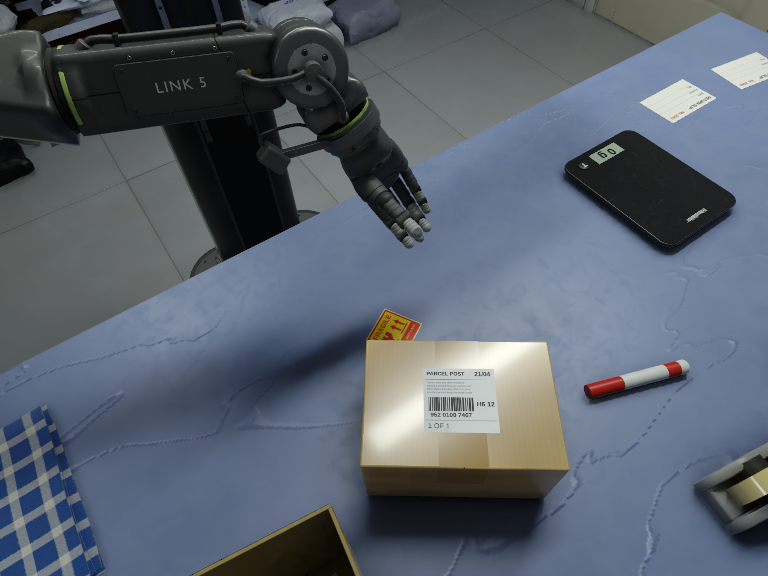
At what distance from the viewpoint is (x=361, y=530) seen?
1.870 ft

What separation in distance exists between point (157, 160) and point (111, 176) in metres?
0.18

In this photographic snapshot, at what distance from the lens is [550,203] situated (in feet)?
2.76

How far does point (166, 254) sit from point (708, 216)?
1.59 meters

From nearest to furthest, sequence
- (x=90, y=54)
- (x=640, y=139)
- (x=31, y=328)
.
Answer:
(x=90, y=54), (x=640, y=139), (x=31, y=328)

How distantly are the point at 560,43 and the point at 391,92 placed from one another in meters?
0.88

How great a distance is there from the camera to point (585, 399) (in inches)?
25.54

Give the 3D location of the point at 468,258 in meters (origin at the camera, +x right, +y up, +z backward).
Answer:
(0.127, 0.044, -0.782)

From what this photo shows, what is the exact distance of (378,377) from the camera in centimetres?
55.4

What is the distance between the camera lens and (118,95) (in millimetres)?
416

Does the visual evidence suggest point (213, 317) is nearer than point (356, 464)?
No

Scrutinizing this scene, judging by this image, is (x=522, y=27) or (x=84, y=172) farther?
(x=522, y=27)

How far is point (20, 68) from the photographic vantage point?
0.40m

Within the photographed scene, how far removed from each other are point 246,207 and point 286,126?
31.26 inches

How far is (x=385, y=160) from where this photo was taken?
54.4cm

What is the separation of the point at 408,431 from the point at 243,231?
889mm

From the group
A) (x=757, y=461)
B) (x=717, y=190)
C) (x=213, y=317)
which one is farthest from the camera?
(x=717, y=190)

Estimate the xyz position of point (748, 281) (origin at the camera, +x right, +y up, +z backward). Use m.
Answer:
(0.519, 0.009, -0.743)

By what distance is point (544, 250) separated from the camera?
0.79 meters

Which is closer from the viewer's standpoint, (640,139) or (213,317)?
(213,317)

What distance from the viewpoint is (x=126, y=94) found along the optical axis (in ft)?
1.37

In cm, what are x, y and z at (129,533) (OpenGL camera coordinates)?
(-28.1, -27.1, -57.5)

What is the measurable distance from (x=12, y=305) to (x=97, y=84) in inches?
64.00
